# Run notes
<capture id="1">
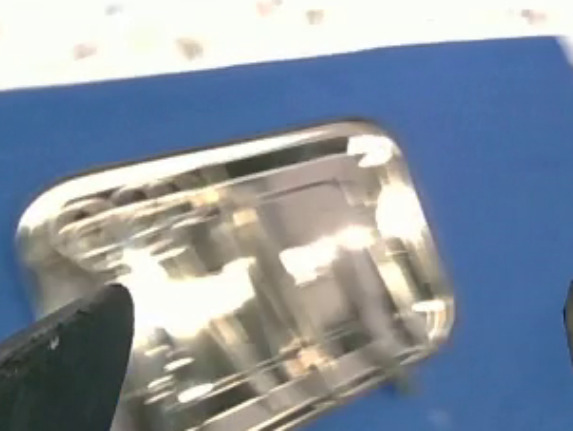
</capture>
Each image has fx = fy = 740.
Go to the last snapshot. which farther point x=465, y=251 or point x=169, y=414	point x=465, y=251
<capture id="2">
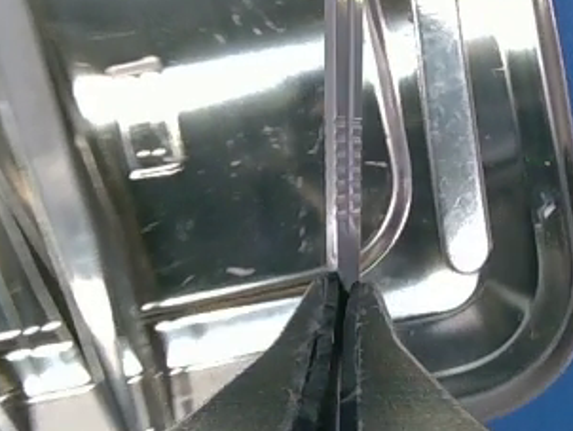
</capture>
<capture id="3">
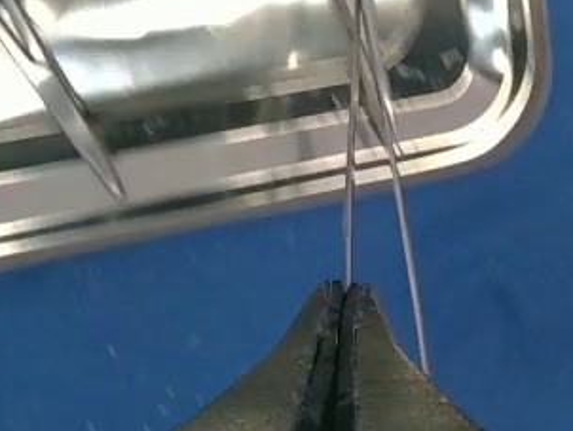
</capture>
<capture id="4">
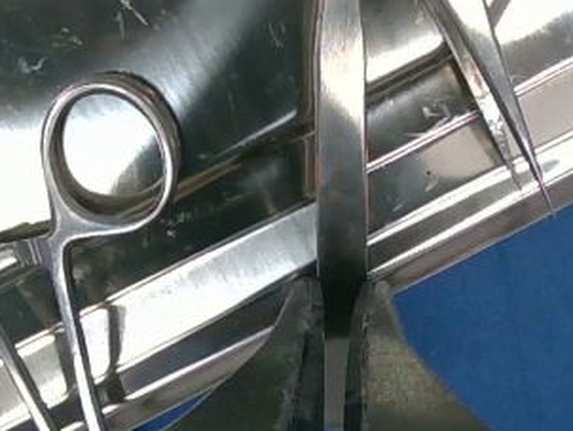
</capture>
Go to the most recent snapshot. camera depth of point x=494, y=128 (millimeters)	146
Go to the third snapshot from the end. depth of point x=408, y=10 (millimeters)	160
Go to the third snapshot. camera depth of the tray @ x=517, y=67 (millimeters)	238
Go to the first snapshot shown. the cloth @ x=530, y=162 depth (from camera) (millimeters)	544
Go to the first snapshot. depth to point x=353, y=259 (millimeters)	448
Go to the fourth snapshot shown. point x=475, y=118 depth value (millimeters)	146
